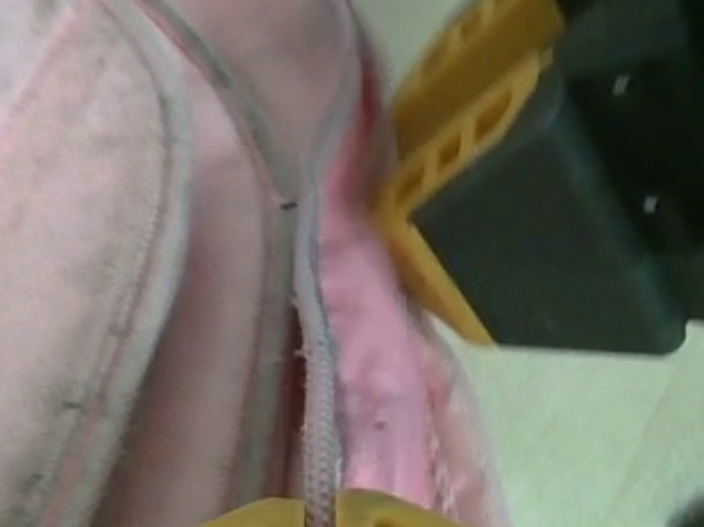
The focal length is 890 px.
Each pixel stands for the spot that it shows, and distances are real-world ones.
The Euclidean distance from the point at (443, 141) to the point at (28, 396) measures 10 centimeters.
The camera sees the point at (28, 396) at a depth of 18 centimeters.
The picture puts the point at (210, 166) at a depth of 22 centimeters.
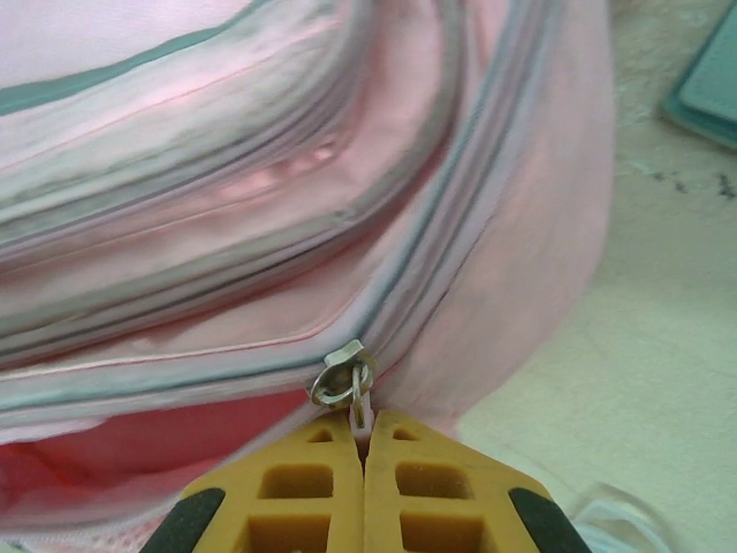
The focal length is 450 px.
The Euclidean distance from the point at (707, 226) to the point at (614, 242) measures 4 centimeters.
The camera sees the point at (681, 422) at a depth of 18 centimeters.
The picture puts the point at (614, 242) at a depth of 20 centimeters.
